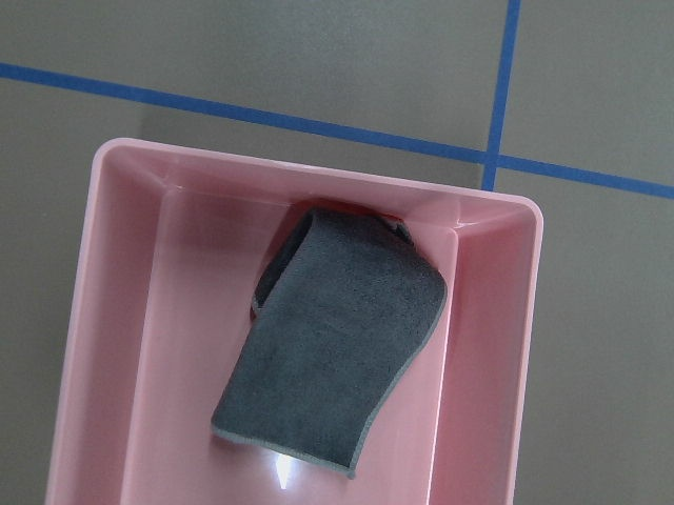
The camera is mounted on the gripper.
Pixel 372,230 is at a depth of 33 cm.
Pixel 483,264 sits 33 cm from the camera.
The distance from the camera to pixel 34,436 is 34 cm.
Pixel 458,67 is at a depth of 38 cm.
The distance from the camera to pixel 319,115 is 37 cm.
